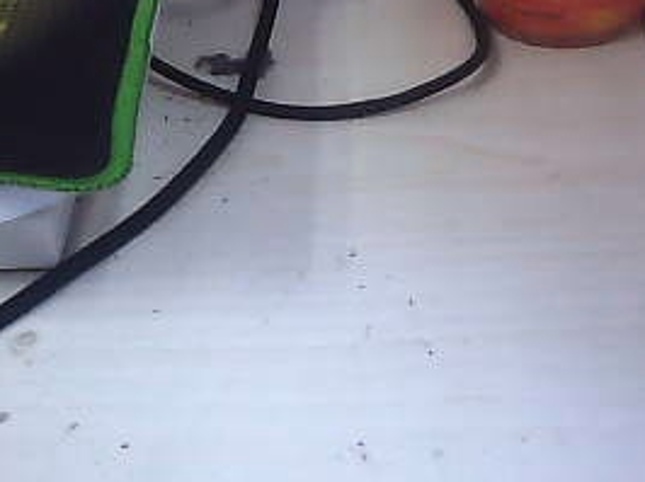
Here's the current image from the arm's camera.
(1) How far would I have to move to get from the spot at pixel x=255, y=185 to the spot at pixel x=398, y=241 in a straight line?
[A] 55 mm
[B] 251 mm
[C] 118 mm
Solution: A
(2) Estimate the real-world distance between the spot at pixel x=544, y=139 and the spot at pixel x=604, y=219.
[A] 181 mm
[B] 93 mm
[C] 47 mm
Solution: C
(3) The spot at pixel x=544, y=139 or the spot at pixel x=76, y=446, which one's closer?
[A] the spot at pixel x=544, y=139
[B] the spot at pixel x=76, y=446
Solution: B
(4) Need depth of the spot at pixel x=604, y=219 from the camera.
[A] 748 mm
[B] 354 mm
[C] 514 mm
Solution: B
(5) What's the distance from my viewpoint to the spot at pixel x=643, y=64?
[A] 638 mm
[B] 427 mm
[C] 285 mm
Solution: B
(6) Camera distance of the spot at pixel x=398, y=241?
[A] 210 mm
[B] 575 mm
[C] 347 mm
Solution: C
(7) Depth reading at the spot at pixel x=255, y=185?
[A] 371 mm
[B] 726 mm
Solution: A
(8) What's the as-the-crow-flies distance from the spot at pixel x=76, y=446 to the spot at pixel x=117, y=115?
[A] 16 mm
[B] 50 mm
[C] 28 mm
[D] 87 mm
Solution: D
